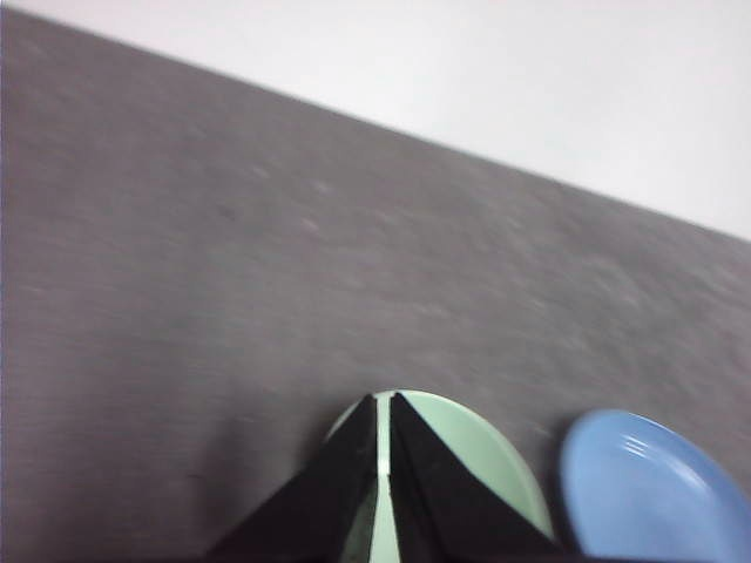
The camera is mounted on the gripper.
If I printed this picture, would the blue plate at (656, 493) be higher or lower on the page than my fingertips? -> lower
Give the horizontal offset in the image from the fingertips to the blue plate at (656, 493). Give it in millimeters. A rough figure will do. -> right by 221
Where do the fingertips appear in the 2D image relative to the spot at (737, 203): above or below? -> below
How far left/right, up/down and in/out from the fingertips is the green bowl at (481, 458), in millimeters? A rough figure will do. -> right by 61, down by 155, forward by 176
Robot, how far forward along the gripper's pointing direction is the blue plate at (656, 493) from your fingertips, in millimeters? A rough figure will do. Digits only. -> 244
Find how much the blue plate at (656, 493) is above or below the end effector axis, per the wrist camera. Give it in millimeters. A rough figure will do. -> down by 243
